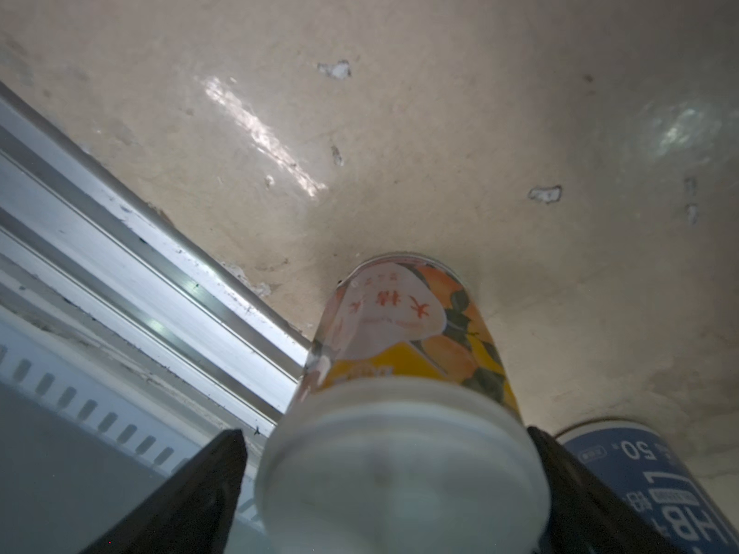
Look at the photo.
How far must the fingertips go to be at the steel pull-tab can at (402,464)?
3.8 cm
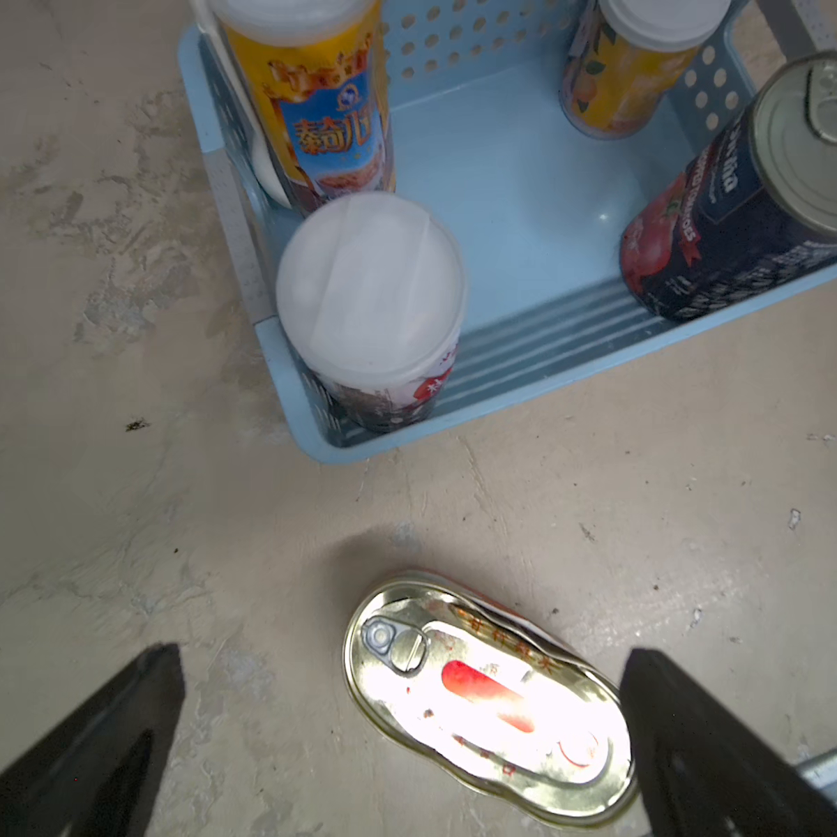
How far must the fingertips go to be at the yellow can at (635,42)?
28.3 cm
